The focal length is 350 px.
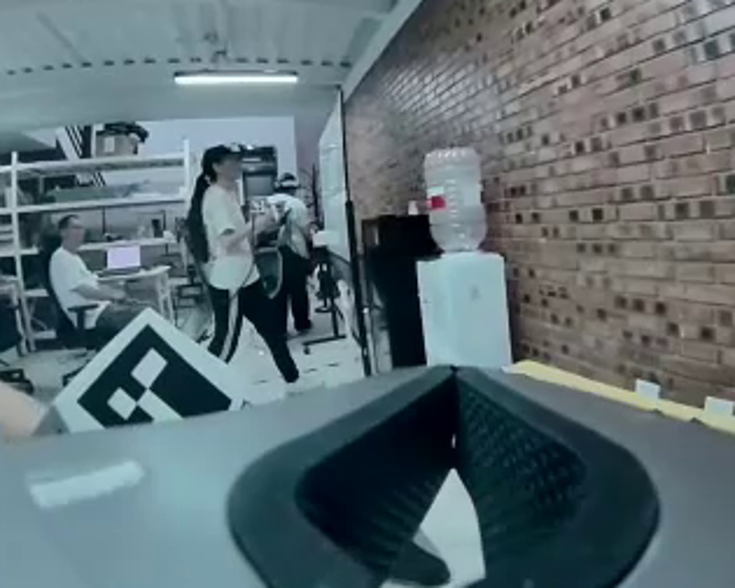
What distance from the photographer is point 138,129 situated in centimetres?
341.7

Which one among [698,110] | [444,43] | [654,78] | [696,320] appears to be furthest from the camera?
[444,43]

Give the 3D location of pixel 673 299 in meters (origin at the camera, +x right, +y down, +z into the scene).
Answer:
(0.853, 0.069, 0.784)

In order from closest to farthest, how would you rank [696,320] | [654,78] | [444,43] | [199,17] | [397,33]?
[654,78]
[696,320]
[444,43]
[397,33]
[199,17]

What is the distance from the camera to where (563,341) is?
127.4cm

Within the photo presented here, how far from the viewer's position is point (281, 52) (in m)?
3.247

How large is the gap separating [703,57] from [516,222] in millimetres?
960

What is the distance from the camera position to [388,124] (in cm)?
253.9

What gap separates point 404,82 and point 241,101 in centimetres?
257.1

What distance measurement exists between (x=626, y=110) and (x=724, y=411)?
0.949 meters

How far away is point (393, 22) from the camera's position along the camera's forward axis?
2165mm

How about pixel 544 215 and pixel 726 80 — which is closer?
pixel 726 80

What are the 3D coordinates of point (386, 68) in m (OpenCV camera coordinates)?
(0.076, -1.743, 2.405)

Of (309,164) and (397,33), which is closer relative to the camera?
(397,33)

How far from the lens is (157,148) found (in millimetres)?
3832

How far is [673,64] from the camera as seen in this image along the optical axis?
560 mm

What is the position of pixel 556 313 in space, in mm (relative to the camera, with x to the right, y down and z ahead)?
(728, 107, 1276)

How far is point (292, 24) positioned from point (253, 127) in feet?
5.165

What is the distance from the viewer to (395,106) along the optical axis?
234.7 cm

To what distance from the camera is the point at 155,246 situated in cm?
350.7

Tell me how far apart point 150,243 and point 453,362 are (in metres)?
3.261

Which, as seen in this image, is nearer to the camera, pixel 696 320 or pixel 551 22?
pixel 696 320

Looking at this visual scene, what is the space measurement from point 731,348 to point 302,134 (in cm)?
448.0
